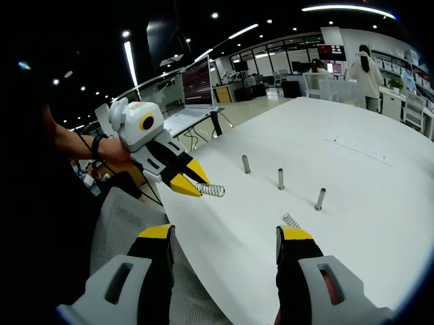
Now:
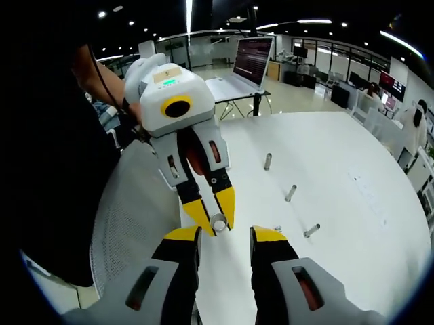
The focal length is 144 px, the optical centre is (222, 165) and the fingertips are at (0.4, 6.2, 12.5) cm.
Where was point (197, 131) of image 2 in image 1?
[158, 140]
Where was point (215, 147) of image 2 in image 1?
[173, 144]
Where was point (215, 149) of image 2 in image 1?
[174, 145]
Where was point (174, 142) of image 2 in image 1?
[147, 151]
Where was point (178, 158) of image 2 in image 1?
[154, 158]
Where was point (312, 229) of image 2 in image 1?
[320, 197]
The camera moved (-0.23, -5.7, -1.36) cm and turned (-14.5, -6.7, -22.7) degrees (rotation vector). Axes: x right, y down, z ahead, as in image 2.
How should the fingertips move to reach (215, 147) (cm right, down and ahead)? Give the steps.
Match in image 1: (173, 144)
Lens distortion: small
With the camera's turn undone = (173, 144) rotated by (14.5, 6.7, 22.7) degrees = (207, 91)
Disparity in y = 91 - 147 = -56 px
Pixels from centre = 91 - 165 = -74 px
Depth = (focal length * move down - pixels from centre * move ahead) / disparity = (144 * (-5.7) - (-74) * (-1.36)) / (-56) = (-820.8 - 100.64) / (-56) = -921.44 / (-56) = 16.5 cm
Right of the camera = (x - centre x) * depth / focal length = (215 - 222) * 16.5 / 144 = -0.8 cm
Down from the camera = (y - centre y) * depth / focal length = (147 - 165) * 16.5 / 144 = -2.1 cm
Offset = (right, down, depth) - fingertips = (-0.8, -2.1, 16.5) - (0.4, 6.2, 12.5) = (-1.2, -8.3, 4.0) cm
Would closing now pinch that exact spot? no
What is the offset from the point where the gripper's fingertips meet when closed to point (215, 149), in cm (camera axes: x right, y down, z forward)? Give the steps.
Match in image 1: (174, 145)
Lens distortion: small
With the camera's turn undone = (174, 145) rotated by (14.5, 6.7, 22.7) degrees = (208, 93)
Disparity in y = 93 - 149 = -56 px
Pixels from centre = 93 - 165 = -72 px
Depth = (focal length * move down - pixels from centre * move ahead) / disparity = (144 * (-5.7) - (-72) * (-1.36)) / (-56) = (-820.8 - 97.92) / (-56) = -918.72 / (-56) = 16.4 cm
Right of the camera = (x - centre x) * depth / focal length = (215 - 222) * 16.4 / 144 = -0.8 cm
Down from the camera = (y - centre y) * depth / focal length = (149 - 165) * 16.4 / 144 = -1.8 cm
Offset = (right, down, depth) - fingertips = (-0.8, -1.8, 16.4) - (0.4, 6.2, 12.5) = (-1.2, -8.0, 3.9) cm
Would closing now pinch that exact spot? no
